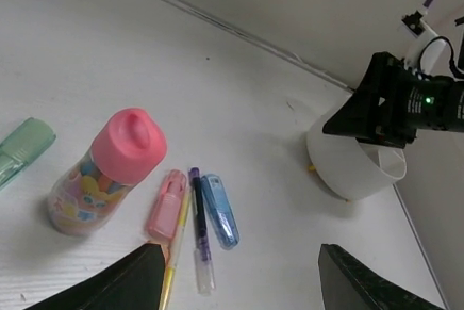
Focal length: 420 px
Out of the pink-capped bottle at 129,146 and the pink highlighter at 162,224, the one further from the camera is the pink highlighter.
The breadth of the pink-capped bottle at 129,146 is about 0.037 m.
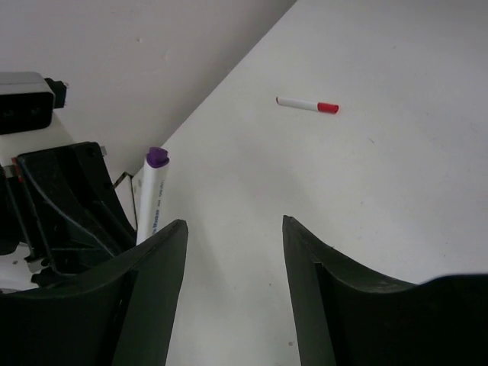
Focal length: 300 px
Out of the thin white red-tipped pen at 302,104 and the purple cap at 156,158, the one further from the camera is the thin white red-tipped pen.
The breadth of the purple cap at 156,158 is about 0.011 m.
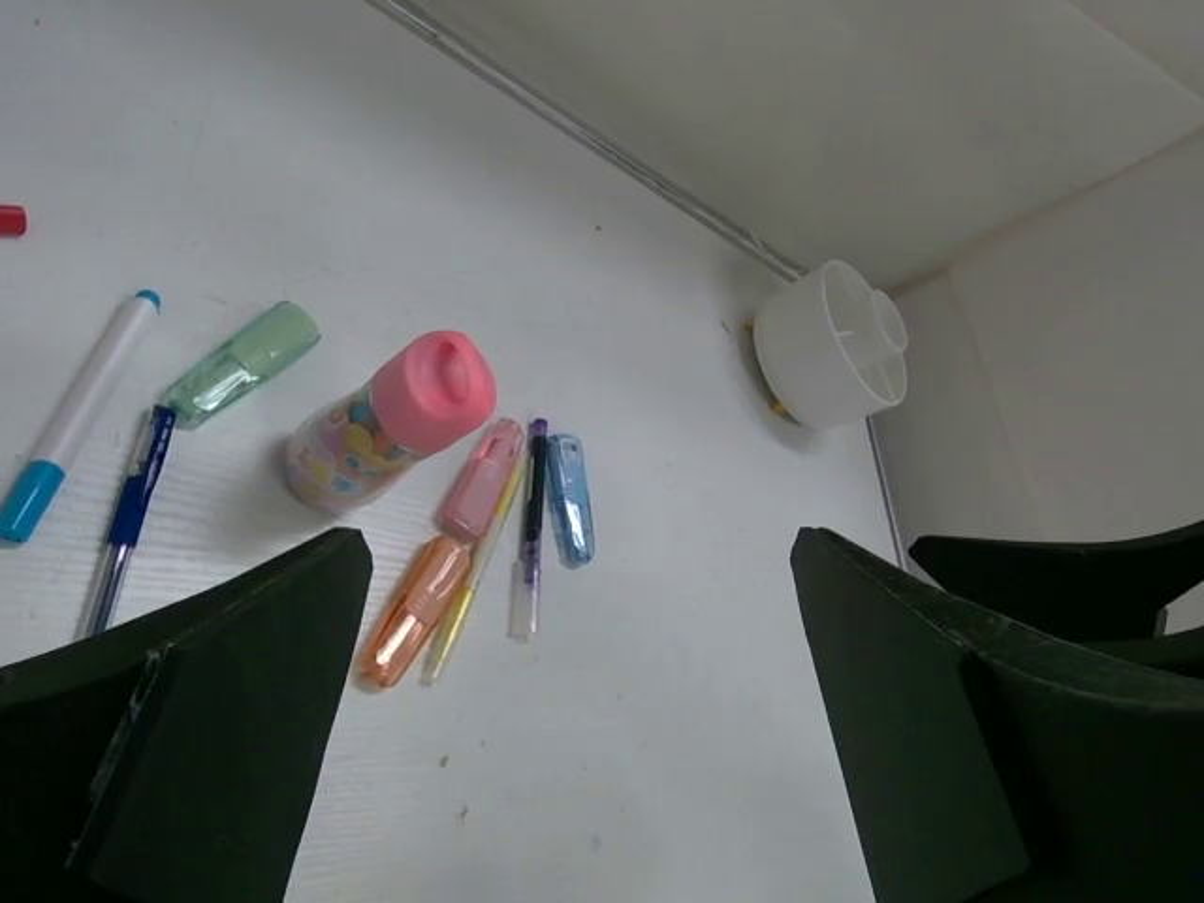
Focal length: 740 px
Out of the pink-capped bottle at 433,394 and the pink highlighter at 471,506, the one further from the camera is the pink highlighter.
